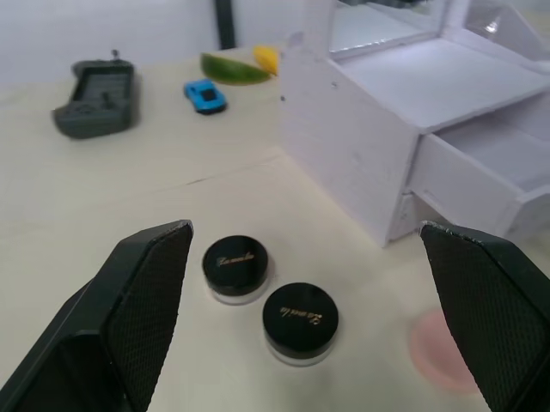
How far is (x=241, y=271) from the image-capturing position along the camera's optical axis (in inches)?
10.21

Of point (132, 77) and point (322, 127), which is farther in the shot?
point (132, 77)

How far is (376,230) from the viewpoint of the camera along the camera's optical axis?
0.300m

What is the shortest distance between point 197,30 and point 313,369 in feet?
2.607

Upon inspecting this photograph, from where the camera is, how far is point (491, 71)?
0.300 metres

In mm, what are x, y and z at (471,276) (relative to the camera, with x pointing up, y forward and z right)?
(-17, 76, 45)

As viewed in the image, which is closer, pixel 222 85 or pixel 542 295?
pixel 542 295

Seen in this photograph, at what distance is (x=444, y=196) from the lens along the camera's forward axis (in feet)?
0.749

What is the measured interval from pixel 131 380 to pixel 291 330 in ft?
0.575

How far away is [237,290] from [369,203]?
13.4 cm

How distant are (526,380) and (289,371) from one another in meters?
0.195

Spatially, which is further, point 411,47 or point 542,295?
point 411,47

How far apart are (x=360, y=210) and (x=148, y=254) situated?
0.261 metres

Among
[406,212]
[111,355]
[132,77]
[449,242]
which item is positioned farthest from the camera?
[132,77]

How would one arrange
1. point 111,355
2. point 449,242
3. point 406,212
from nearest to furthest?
point 111,355
point 449,242
point 406,212

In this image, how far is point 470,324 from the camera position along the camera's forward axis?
76mm

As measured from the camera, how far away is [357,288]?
282 millimetres

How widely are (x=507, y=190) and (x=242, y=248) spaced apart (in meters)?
0.183

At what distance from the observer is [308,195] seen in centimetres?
35.9

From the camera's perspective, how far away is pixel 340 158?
31.0 centimetres

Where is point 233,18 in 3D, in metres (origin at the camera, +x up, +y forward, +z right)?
(0.457, 0.835, -0.100)

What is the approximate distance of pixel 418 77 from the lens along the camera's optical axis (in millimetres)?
292

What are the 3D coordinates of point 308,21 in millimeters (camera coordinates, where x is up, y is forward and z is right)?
(156, 291, 30)
